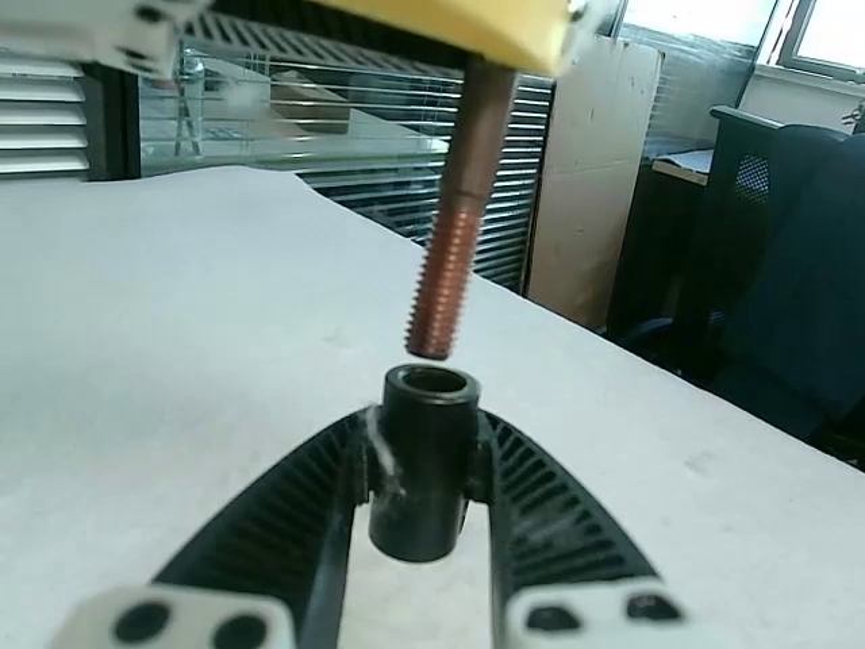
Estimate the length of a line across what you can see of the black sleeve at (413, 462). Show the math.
Physical size ≈ 2.2 cm
Endpoints: (370, 458), (473, 469)
Apparent size = sqrt((473 - 370)^2 + (469 - 458)^2) = 104 px
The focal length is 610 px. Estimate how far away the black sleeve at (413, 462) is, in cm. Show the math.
Distance = focal length * physical size / apparent size = 610 * 2.2 / 104 = 12.9 cm
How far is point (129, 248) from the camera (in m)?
0.508
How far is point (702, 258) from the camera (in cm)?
66.9
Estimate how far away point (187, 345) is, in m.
0.400
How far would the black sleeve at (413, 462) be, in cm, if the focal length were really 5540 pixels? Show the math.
Distance = focal length * physical size / apparent size = 5540 * 2.2 / 104 = 117.2 cm
